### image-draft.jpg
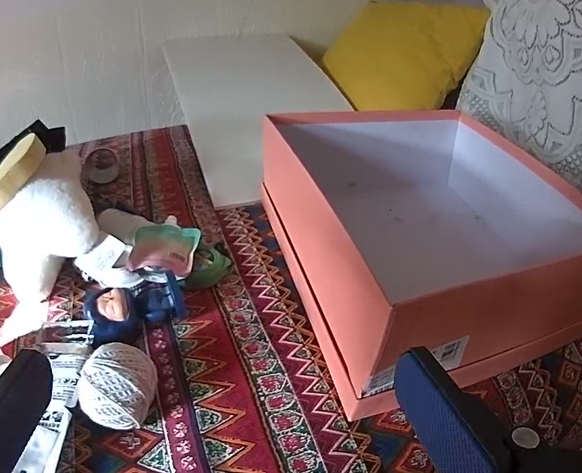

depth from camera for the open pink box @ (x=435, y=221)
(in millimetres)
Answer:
554 mm.
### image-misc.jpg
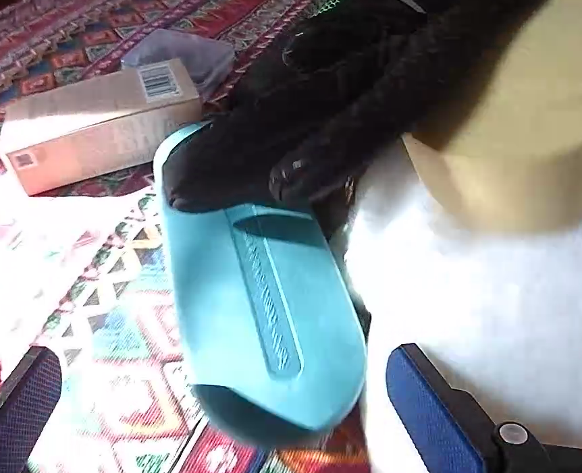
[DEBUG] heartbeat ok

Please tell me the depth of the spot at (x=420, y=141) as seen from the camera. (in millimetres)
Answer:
102 mm.
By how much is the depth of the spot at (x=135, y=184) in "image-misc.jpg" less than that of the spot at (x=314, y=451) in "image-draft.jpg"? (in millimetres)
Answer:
51 mm.
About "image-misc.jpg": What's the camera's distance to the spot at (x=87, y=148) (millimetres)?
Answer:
216 mm.
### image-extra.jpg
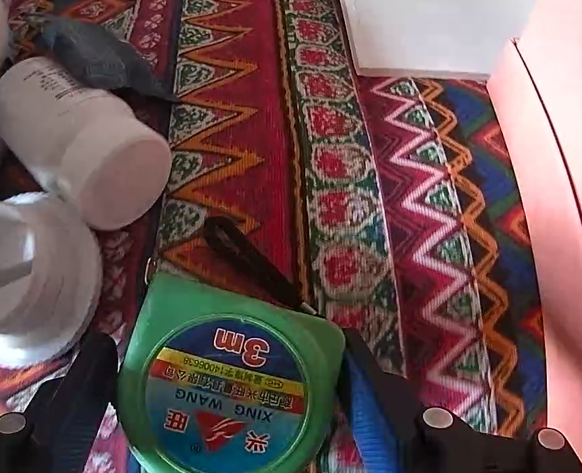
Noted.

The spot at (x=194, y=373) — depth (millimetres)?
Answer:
89 mm.
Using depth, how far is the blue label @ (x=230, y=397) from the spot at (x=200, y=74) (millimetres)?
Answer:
140 mm.
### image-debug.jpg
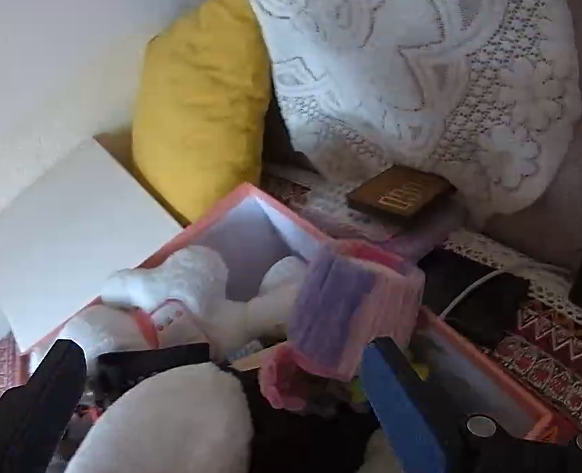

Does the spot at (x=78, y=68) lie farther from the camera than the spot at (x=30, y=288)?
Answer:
Yes.
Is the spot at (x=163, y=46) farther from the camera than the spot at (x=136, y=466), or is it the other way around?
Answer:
The spot at (x=163, y=46).
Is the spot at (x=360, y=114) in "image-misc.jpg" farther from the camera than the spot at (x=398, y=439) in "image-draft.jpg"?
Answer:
No.
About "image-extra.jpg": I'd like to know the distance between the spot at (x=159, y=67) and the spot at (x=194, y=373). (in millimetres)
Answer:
145 mm.
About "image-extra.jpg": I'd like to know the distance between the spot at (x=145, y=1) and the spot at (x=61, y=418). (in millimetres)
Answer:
226 mm.
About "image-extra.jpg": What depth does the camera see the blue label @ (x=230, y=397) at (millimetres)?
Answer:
89 mm.
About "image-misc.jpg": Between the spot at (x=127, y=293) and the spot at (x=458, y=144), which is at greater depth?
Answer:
The spot at (x=127, y=293).
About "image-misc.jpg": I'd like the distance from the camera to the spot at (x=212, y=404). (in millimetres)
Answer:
112 mm.
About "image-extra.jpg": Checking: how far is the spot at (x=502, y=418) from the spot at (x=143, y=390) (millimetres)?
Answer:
106 mm.
